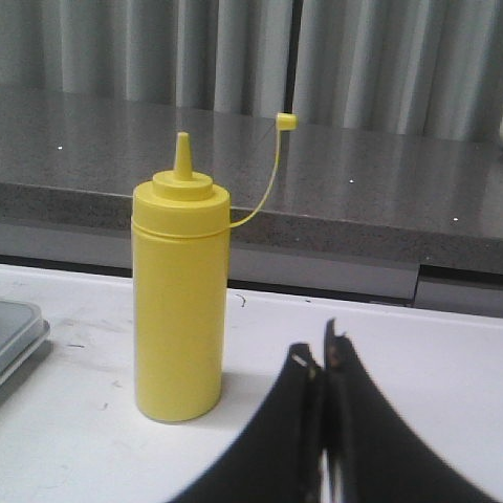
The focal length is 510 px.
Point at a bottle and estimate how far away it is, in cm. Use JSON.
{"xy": [181, 209], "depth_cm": 30.9}
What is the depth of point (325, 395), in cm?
9.1
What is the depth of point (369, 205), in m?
0.588
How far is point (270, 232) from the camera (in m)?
0.535
